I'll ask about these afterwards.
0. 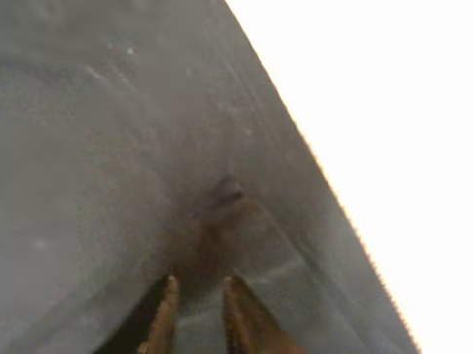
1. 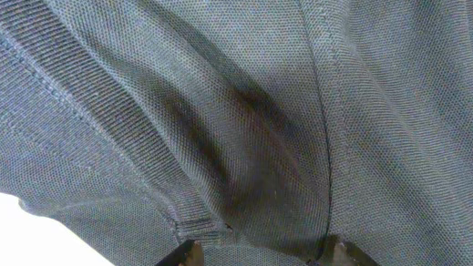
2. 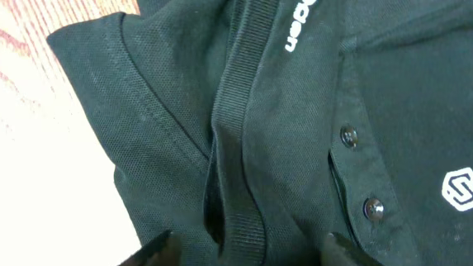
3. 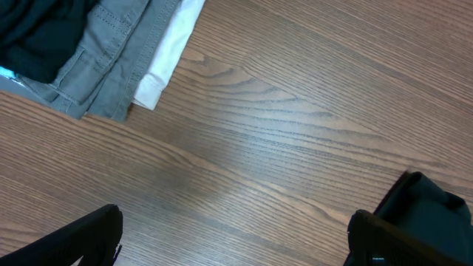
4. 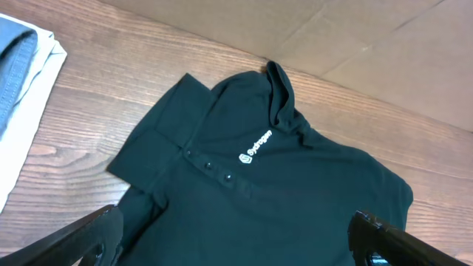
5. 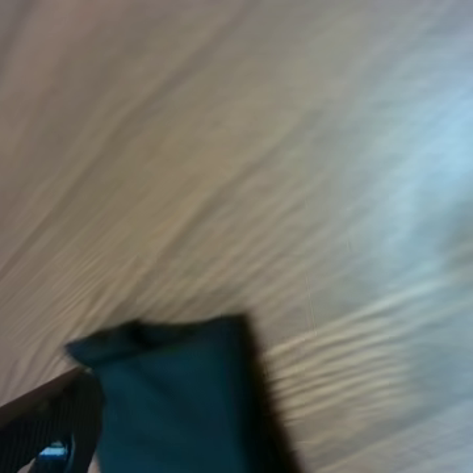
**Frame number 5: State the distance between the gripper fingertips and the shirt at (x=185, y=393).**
Something like 23.7 cm.

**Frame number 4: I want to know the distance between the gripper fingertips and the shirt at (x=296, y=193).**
Looks like 38.6 cm.

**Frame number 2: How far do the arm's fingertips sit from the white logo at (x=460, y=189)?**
12.5 cm from the fingertips.

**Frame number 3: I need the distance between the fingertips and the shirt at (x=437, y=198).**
Roughly 37.4 cm.

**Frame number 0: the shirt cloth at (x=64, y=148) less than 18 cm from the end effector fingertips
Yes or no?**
yes

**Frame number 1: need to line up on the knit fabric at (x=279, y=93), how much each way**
Adjust 0.4 cm right and 4.4 cm up.

